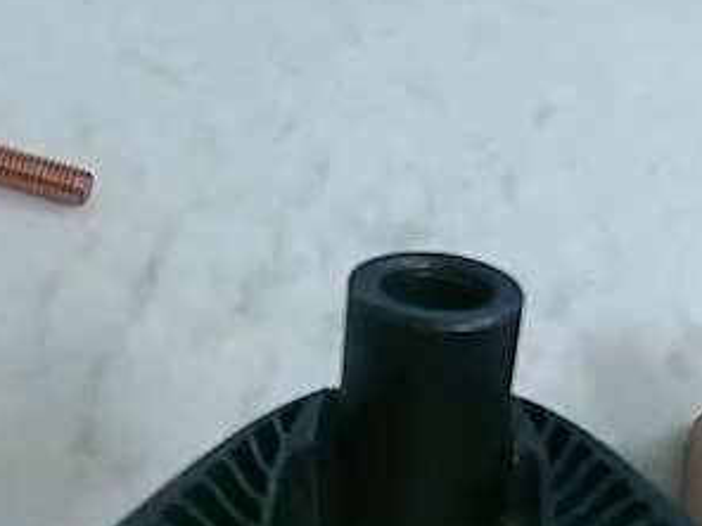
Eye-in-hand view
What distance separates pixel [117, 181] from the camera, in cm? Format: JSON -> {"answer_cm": 28.1}
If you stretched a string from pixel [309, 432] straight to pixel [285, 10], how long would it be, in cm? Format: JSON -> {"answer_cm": 22.1}
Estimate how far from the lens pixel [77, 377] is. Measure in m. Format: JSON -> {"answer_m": 0.248}
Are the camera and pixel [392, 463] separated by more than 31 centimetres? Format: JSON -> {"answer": false}
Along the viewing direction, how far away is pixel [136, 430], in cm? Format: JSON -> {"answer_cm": 24.2}
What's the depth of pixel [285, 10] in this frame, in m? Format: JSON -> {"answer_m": 0.326}
